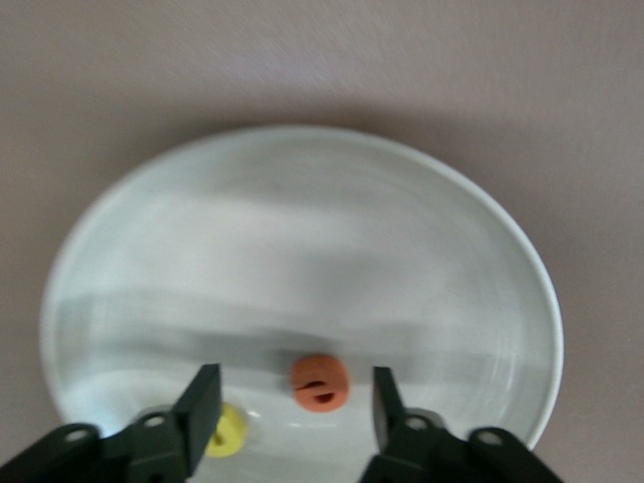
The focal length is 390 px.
Operator: Range to the round beige plate @ column 483, row 303? Measure in inches. Reply in plain English.
Robot: The camera is 6 inches from the round beige plate @ column 483, row 303.
Operator: Tell me how far it is between the surface at column 518, row 217 and the surface at column 379, row 155. Measure in inches. Reply in plain English.
Robot: That's roughly 3 inches.
Operator: How far is the surface at column 591, row 179 from where the picture was taken? Measure in inches. Reply in plain English.
Robot: Approximately 6 inches.
Operator: the depth at the surface at column 247, row 311? Measure in inches. Reply in plain English.
Robot: Estimated at 7 inches.
Operator: depth from camera for the surface at column 199, row 287
Measure in inches. Reply in plain English.
Robot: Maybe 6 inches.
Operator: Is the surface at column 242, row 294 less than 10 inches from the camera? (Y/N)
Robot: Y
Operator: Which is the more distant of the surface at column 518, row 217 and the surface at column 379, row 155? Reply in plain English.
Robot: I'd go with the surface at column 518, row 217.
Operator: Quick one: depth of the surface at column 560, row 122? Measure in inches. Reply in plain English.
Robot: 6 inches or so.
